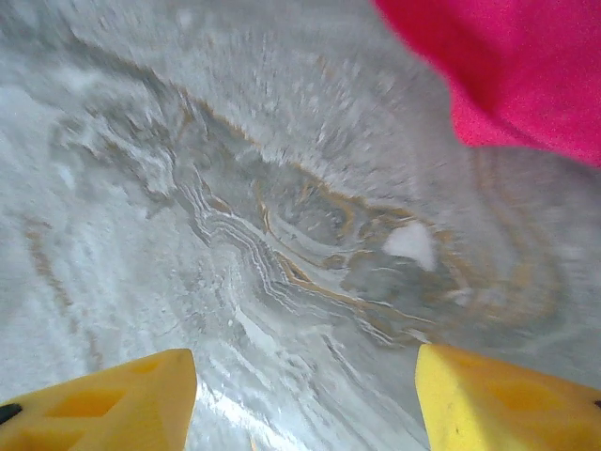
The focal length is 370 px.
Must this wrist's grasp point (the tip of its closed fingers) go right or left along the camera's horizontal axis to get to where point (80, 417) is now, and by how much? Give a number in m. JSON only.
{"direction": "left", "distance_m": 0.038}

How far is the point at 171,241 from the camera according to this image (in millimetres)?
188

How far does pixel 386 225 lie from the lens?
0.513 ft

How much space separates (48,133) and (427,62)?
0.739ft

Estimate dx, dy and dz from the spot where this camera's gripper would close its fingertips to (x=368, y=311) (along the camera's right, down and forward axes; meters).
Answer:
(0.027, 0.000, 0.060)

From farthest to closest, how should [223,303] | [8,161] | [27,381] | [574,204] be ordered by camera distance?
[8,161], [27,381], [223,303], [574,204]

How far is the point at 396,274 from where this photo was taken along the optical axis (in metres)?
0.152

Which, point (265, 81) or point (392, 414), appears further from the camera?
point (265, 81)

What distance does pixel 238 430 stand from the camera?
0.161 meters

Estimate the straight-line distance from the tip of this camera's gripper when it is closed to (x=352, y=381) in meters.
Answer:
0.067

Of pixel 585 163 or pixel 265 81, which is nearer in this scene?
pixel 585 163

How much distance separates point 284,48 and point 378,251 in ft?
0.372

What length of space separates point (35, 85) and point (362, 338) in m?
0.259

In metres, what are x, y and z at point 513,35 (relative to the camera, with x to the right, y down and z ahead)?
(0.087, -0.079, 0.150)

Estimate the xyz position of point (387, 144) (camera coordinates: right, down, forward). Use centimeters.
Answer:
(3.8, -3.6, 16.2)

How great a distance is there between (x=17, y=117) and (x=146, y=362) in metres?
0.240

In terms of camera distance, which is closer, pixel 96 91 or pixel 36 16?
pixel 96 91

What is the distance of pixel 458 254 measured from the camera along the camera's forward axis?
0.479 feet

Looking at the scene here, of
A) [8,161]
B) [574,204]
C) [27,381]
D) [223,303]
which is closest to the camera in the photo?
[574,204]

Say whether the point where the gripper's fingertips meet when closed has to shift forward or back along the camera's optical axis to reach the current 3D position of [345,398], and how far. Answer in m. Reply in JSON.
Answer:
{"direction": "forward", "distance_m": 0.057}

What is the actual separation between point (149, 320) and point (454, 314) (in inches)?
5.62

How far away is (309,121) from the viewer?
0.175 m

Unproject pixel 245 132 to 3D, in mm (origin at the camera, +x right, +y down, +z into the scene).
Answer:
(-28, -47, 185)

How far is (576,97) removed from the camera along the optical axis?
135 millimetres

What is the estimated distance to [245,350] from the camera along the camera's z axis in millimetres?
166

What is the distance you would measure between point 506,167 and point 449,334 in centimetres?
7.0

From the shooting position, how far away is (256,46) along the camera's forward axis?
0.191 m
